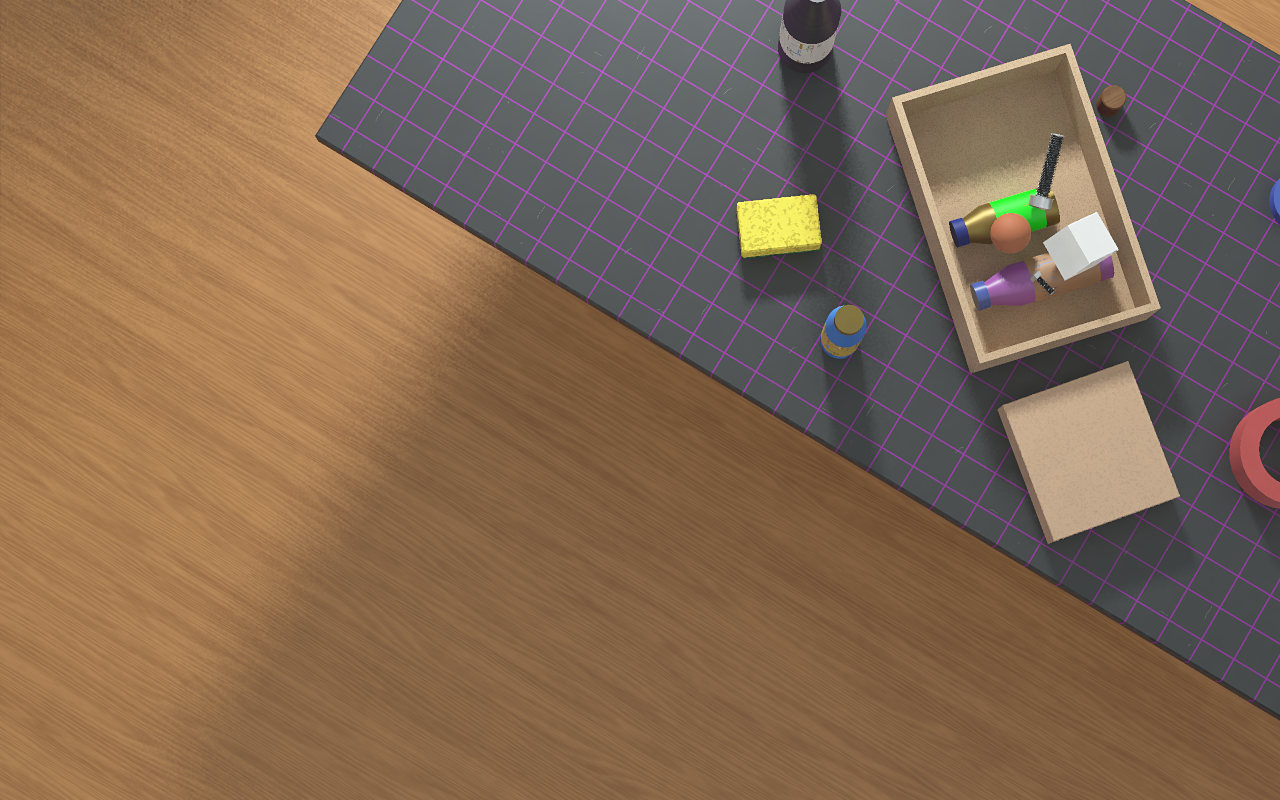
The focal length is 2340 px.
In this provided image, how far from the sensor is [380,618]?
3.117 m

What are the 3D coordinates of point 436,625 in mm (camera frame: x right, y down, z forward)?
(-271, 300, 3115)

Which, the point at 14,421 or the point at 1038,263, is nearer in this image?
the point at 1038,263

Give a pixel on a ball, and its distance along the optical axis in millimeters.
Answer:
[1010,233], 2466 millimeters

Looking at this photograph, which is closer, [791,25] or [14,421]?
[791,25]

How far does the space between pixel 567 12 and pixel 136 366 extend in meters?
0.918

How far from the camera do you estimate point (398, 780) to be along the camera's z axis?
309.0cm

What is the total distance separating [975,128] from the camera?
256.2 centimetres

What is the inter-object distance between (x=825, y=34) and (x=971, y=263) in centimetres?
30.5

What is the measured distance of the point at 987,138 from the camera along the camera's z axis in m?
2.561

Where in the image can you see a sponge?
[778,226]

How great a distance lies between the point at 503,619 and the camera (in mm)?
3115

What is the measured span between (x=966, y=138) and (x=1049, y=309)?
0.209 m

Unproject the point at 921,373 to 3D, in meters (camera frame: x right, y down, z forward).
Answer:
(0.305, -0.029, 2.531)

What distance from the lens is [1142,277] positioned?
246.6 cm

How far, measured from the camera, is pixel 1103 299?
2536 mm

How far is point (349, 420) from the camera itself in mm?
3152

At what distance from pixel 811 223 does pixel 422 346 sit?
0.813 metres
